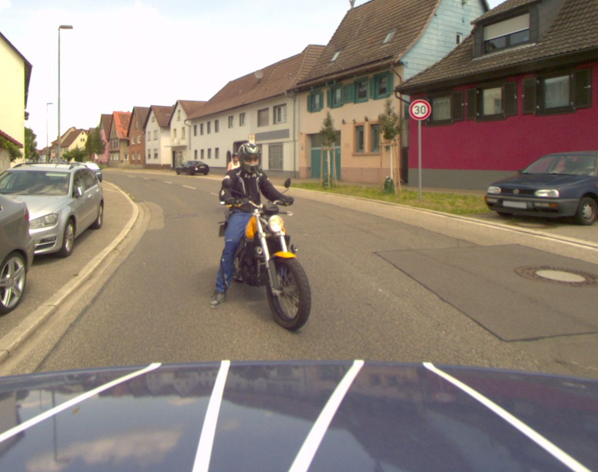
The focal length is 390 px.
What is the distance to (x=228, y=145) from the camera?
35.7 m

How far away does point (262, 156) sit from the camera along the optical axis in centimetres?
3169

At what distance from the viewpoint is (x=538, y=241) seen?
7978 millimetres

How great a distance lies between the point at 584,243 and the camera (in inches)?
309

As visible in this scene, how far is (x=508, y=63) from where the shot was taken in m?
14.2

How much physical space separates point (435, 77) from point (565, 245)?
37.0 feet

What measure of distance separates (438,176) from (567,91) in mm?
5341

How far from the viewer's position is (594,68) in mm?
12827

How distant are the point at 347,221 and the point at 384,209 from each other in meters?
2.33

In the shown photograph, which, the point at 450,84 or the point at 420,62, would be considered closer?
the point at 450,84

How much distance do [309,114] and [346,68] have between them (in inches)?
162

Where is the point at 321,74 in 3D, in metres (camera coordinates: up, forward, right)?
(10.26, 24.22, 1.34)

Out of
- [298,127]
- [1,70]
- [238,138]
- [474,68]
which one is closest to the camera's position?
[474,68]

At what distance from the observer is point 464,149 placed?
54.6 feet

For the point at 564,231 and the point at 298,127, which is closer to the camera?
the point at 564,231

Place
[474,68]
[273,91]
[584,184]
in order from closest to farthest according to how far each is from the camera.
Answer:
1. [584,184]
2. [474,68]
3. [273,91]

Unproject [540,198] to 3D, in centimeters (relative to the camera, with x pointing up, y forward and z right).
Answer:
(84, 861, 453)

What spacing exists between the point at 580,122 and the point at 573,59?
1.94m

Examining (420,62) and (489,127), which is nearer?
(489,127)

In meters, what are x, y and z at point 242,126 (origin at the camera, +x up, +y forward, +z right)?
(9.49, 32.93, -4.97)

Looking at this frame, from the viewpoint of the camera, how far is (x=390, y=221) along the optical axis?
10.1m

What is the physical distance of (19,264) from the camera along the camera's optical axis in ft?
12.5

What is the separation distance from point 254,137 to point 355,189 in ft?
37.2
